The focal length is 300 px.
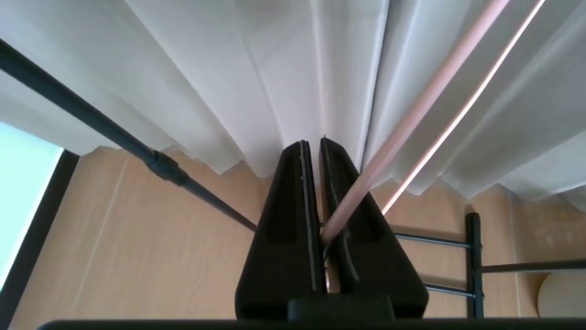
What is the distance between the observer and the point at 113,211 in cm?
136.9

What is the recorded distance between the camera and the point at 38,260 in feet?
4.330

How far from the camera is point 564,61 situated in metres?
0.579

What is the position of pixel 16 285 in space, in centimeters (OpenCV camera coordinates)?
(-115.0, 50.4, 124.7)

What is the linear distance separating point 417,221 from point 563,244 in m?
0.485

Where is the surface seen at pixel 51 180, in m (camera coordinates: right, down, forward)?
(-1.125, 0.068, 1.394)

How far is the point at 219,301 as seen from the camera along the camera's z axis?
1.135 meters

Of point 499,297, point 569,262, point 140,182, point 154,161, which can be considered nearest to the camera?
point 154,161

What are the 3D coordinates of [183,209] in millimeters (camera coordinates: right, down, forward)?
(-475, 195, 1324)

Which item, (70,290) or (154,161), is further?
(70,290)

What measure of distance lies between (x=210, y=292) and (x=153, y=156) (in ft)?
3.014

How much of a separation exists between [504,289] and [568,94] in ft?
2.327

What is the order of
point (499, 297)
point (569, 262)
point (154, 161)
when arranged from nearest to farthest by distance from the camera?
point (154, 161) → point (569, 262) → point (499, 297)

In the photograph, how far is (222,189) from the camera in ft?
4.353

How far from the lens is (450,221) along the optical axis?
113.9 cm

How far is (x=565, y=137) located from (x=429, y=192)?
54.7 centimetres

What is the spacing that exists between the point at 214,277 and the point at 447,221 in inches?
36.67

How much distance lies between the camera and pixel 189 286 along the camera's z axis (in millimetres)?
1176

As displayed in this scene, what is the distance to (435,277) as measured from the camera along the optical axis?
105.9cm

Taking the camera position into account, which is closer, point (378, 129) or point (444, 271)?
point (378, 129)

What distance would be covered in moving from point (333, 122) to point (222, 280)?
0.759 meters

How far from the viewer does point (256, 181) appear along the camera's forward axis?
1.321m

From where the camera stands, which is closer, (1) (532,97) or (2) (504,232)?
(1) (532,97)
